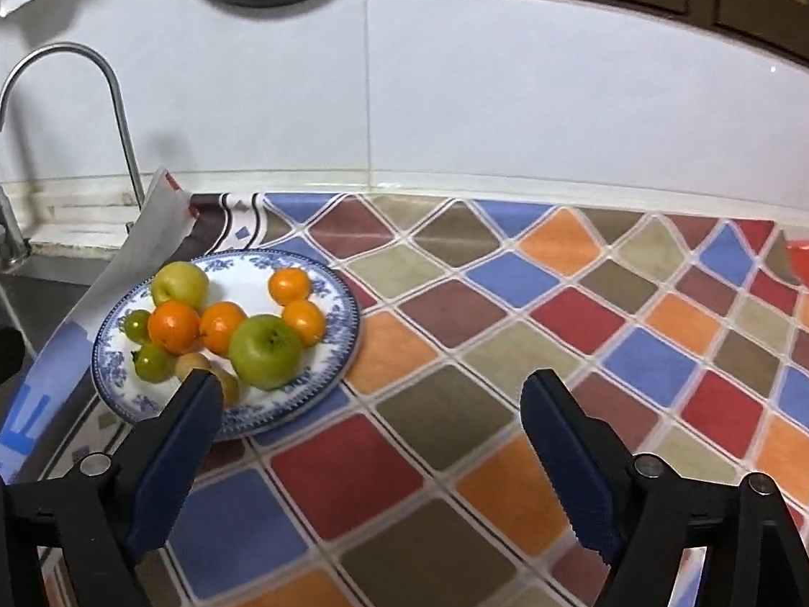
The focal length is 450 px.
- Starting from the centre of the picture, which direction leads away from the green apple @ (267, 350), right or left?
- Right.
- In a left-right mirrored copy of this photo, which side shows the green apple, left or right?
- Right.
